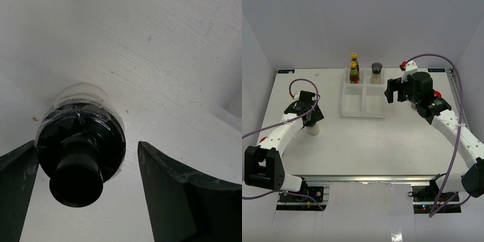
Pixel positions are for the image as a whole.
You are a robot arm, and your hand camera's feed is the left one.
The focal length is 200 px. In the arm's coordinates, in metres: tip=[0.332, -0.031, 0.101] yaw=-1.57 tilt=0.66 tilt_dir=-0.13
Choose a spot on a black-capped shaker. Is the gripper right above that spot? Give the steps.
Black-capped shaker: at (80, 151)
Going straight down, the gripper lands at: (88, 145)
Error right in the picture ≈ -0.006 m
Error up in the picture ≈ 0.011 m (measured parallel to the ground, though from here the point appears below the landing spot)
Picture right, in the arm's axes = (cos(yaw), sin(yaw)) = (cos(-1.57), sin(-1.57)) = (0.001, -1.000)
Picture up, in the arm's axes = (-sin(yaw), cos(yaw)) = (1.000, 0.001)
Move = error right × picture right + error up × picture up = -0.006 × (0.001, -1.000) + 0.011 × (1.000, 0.001) = (0.011, 0.006) m
New position = tip + move = (0.332, -0.031) + (0.011, 0.006) = (0.343, -0.025) m
Length of the move = √(0.011² + 0.006²) = 0.013 m
Lined up (within 0.02 m)? 0.013 < 0.02, so yes
